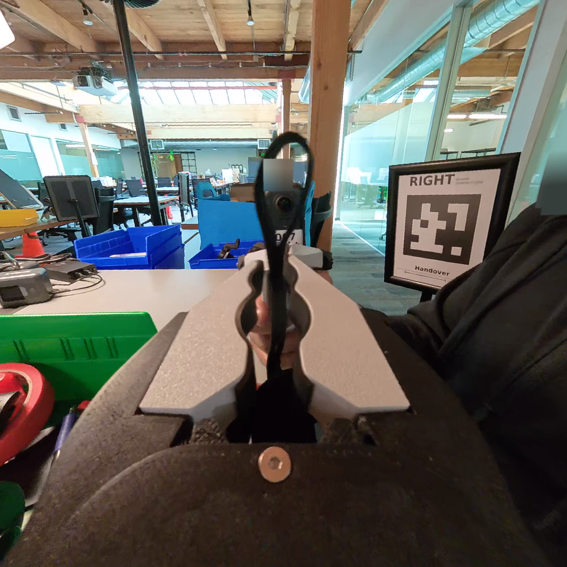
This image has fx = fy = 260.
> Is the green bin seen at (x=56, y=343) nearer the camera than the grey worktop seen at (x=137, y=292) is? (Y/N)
Y
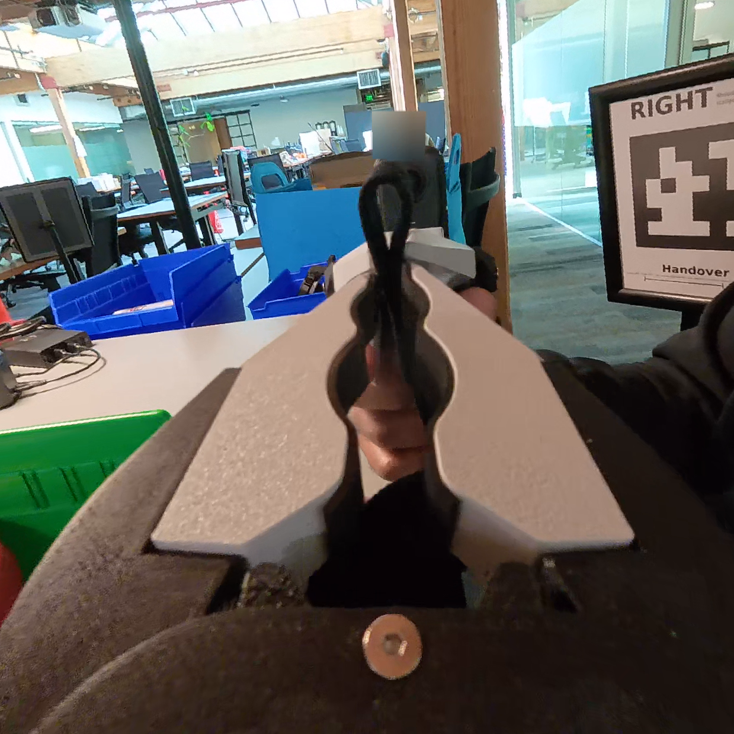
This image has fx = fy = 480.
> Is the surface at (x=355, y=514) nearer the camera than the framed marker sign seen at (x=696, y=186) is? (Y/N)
Y
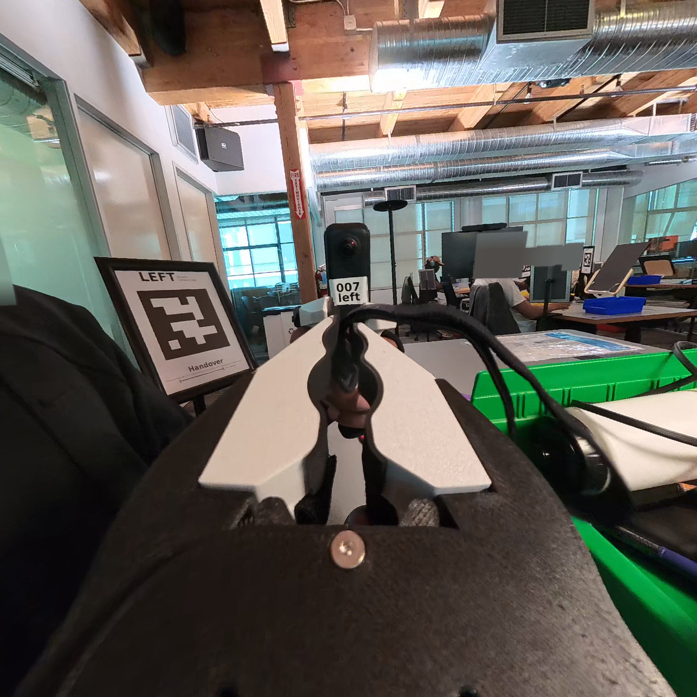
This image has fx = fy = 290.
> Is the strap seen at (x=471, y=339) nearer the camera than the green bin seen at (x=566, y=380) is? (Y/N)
Y
